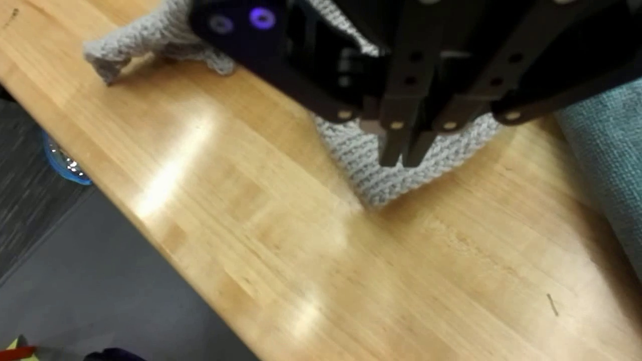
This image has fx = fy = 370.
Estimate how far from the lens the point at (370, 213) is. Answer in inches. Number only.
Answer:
7.7
